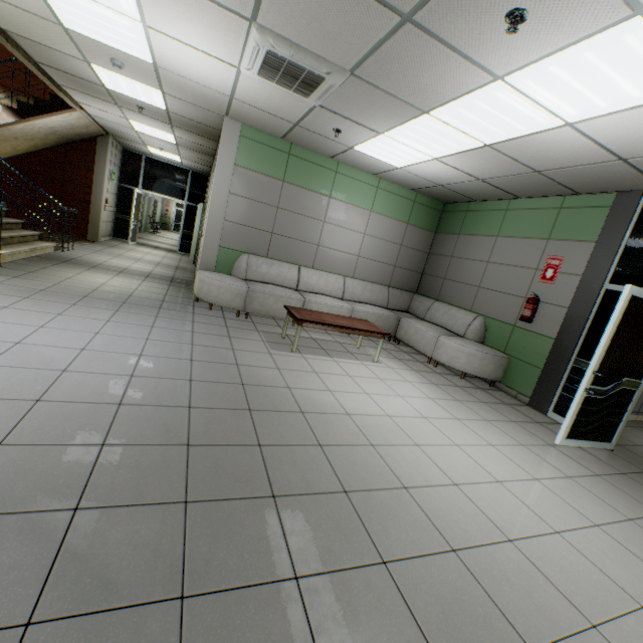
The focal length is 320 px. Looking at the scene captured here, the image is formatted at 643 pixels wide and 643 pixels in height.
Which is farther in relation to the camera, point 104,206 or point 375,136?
point 104,206

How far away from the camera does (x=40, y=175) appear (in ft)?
31.1

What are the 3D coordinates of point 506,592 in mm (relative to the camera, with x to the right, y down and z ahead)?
(998, 1458, 1731)

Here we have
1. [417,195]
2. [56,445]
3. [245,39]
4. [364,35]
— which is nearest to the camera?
[56,445]

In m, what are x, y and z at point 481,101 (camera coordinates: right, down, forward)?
(1.59, -2.17, 3.18)

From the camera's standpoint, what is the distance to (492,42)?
2406 millimetres

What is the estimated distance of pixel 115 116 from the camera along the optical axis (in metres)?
7.46

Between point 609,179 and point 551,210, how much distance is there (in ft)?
3.79

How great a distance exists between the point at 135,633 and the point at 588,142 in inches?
202

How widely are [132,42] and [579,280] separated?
6.69 metres

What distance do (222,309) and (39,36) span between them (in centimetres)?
444

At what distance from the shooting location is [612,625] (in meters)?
1.70

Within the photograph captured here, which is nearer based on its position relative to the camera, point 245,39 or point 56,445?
point 56,445

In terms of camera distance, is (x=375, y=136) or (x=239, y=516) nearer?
(x=239, y=516)

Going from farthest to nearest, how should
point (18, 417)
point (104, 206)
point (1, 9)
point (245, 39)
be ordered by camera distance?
point (104, 206) > point (1, 9) > point (245, 39) > point (18, 417)

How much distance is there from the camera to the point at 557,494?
279 cm

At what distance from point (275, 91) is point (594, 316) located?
530 cm

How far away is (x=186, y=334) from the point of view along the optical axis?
169 inches

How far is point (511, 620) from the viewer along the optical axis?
158 centimetres

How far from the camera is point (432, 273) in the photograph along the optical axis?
761 centimetres

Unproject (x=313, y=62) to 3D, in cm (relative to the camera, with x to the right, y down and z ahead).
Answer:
(-7, -257, 319)

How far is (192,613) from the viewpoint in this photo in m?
1.28

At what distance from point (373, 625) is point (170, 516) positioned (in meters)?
1.08
